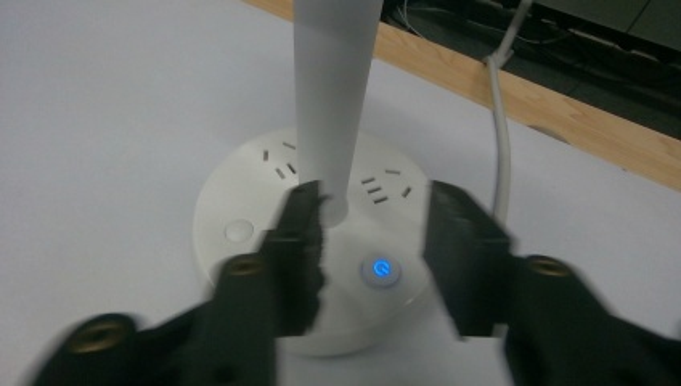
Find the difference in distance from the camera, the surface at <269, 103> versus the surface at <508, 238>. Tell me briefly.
Just about 175mm.
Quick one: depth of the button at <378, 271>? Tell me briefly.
Approximately 144mm.
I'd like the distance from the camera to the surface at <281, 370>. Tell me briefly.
Estimated at 146mm.
